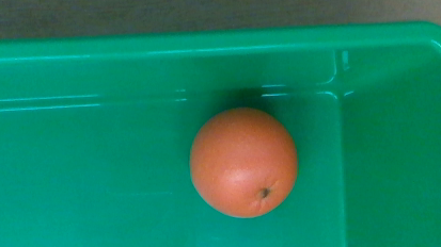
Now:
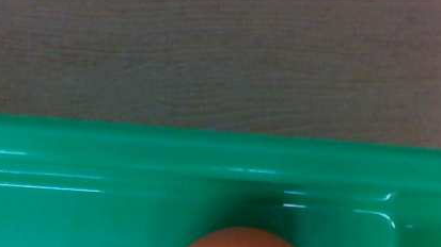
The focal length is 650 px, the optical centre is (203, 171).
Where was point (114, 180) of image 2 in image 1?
[145, 93]
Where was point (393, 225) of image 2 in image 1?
[336, 98]
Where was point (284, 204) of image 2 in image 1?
[263, 95]
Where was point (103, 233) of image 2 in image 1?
[142, 131]
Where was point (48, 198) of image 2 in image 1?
[103, 112]
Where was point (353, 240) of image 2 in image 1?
[312, 113]
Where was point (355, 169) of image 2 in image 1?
[295, 40]
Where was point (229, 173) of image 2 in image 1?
[225, 51]
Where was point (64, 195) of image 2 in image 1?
[113, 108]
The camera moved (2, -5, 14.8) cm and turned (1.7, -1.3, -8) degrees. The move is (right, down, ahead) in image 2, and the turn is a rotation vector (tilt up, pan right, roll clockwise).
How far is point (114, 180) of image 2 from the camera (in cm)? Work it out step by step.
In image 1: (145, 93)
Lens distortion: small
With the camera's turn undone = (145, 93) rotated by (-1.7, 1.3, 8) degrees = (170, 106)
Disparity in y = 106 - 180 = -74 px
Pixels from centre = 106 - 171 = -65 px
Depth = (focal length * move down - pixels from centre * move ahead) / disparity = (650 * (-5) - (-65) * 14.8) / (-74) = (-3250 - (-962)) / (-74) = -2288 / (-74) = 30.9 cm
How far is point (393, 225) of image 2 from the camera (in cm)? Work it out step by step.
In image 1: (336, 98)
Lens distortion: small
With the camera's turn undone = (336, 98) rotated by (-1.7, 1.3, 8) degrees = (359, 137)
Disparity in y = 137 - 225 = -88 px
Pixels from centre = 137 - 171 = -34 px
Depth = (focal length * move down - pixels from centre * move ahead) / disparity = (650 * (-5) - (-34) * 14.8) / (-88) = (-3250 - (-503.2)) / (-88) = -2746.8 / (-88) = 31.2 cm
